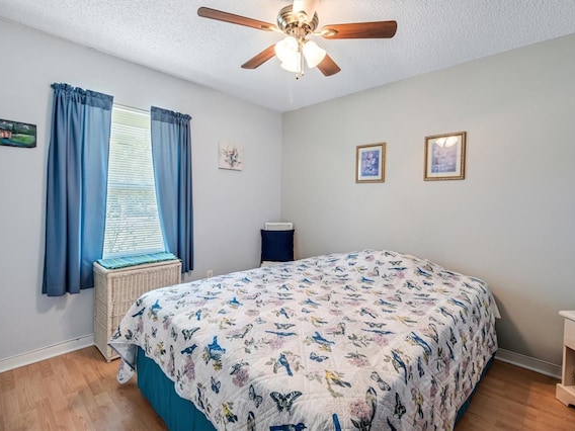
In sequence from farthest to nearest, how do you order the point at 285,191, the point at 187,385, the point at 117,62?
the point at 285,191 > the point at 117,62 > the point at 187,385

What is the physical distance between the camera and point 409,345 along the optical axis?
4.15ft

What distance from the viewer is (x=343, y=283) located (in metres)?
2.27

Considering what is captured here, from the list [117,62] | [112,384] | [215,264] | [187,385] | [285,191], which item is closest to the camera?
[187,385]

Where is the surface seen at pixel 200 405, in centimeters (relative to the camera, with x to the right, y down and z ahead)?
(-38, 83, 124)

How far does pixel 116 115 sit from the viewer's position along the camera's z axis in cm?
261

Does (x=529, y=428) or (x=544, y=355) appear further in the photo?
(x=544, y=355)

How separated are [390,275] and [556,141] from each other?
158 centimetres

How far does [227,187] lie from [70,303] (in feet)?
6.04

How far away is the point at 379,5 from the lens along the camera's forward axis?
174 centimetres

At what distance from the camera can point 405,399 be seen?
1.05 metres

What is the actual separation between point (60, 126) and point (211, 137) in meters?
1.37

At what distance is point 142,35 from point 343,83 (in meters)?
1.85

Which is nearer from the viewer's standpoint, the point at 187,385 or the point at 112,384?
the point at 187,385

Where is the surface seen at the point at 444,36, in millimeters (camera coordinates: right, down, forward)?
(1171, -1327, 2063)

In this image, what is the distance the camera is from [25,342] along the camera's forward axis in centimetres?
221

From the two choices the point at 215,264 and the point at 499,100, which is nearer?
the point at 499,100

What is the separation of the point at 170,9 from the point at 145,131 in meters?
1.23

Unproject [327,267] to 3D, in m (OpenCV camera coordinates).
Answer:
(0.39, 0.50, 2.70)

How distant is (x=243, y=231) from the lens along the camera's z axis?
3619 millimetres

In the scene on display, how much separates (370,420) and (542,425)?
5.07 ft

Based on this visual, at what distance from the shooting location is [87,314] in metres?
2.49

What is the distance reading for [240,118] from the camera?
3510 millimetres
